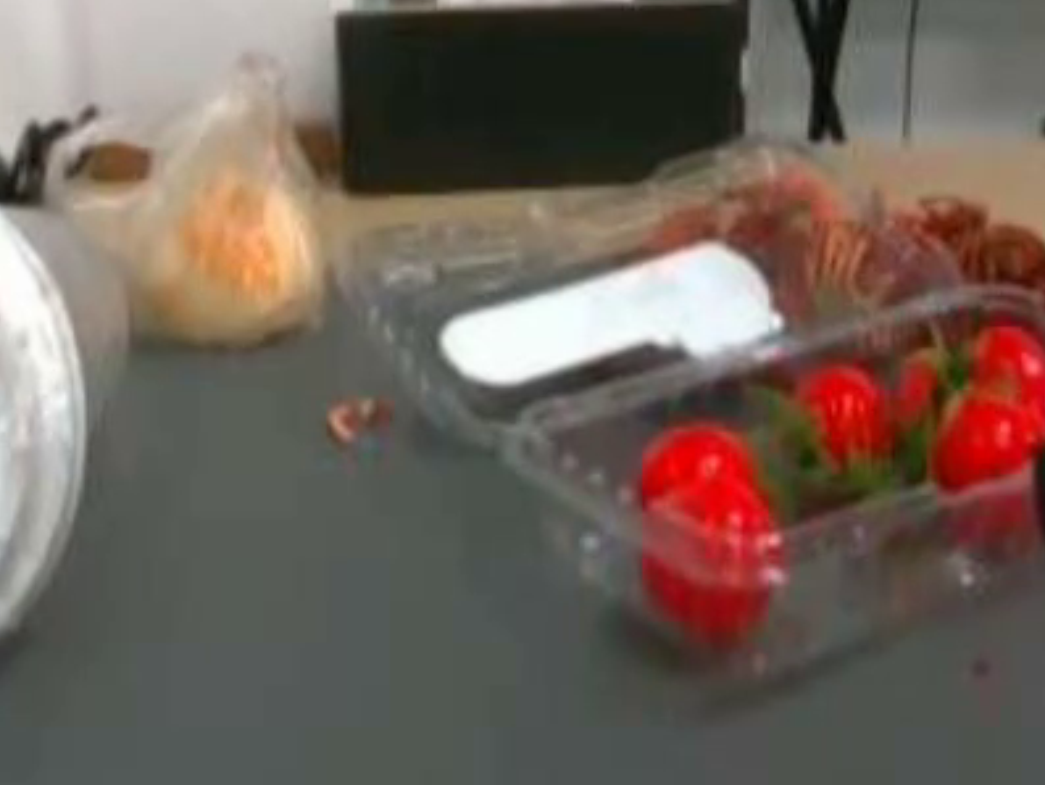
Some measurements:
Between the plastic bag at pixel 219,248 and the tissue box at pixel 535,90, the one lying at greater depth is the tissue box.
